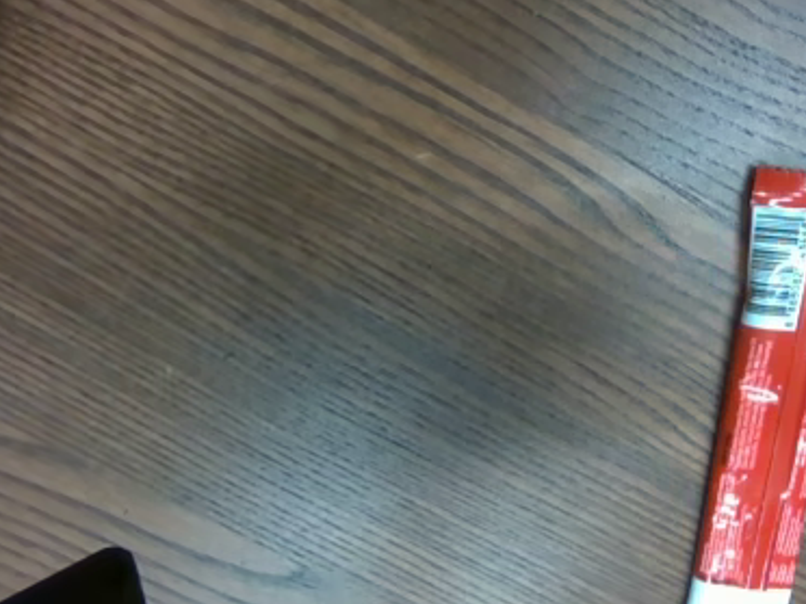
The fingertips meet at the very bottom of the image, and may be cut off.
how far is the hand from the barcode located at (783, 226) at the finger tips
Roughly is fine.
Around 5 inches, I'd say.
